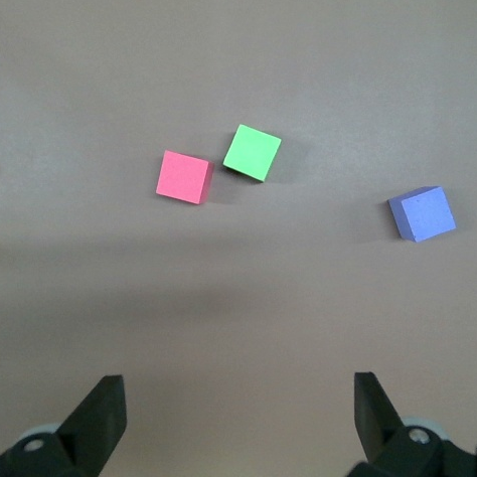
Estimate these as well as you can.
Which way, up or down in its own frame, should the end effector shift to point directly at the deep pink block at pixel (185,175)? up
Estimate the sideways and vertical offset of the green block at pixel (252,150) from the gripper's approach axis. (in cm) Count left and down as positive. +0.6, -13.3
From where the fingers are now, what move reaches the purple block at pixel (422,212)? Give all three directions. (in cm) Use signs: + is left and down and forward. -22.4, -5.0, +36.8
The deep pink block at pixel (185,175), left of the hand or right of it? left
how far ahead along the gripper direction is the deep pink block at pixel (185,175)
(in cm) 37.2
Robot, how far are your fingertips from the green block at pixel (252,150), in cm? 39.3
